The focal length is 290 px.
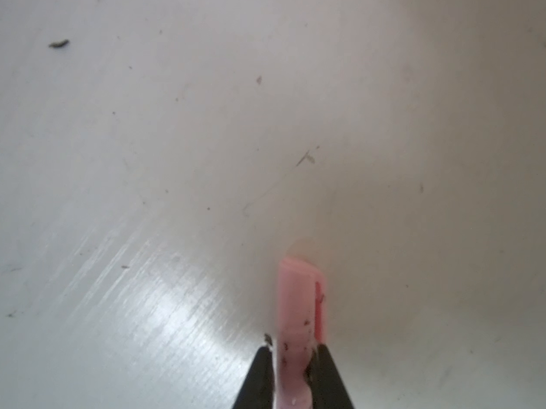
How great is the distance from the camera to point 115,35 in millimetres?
93

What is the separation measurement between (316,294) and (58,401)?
101 mm

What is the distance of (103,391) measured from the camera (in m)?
0.112

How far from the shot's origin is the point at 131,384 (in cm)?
11.1

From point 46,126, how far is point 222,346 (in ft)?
0.298

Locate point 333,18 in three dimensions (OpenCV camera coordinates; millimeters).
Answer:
(20, -56, 91)

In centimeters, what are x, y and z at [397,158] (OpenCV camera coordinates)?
(4.3, -1.5, 9.7)

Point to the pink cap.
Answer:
[296,304]

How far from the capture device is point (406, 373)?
110 mm

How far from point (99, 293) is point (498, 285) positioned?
0.144 meters

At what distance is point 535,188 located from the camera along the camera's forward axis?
0.097m

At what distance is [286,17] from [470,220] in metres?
0.091

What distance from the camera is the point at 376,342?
0.354ft

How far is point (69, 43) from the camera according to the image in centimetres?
9.4

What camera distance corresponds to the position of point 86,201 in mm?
101
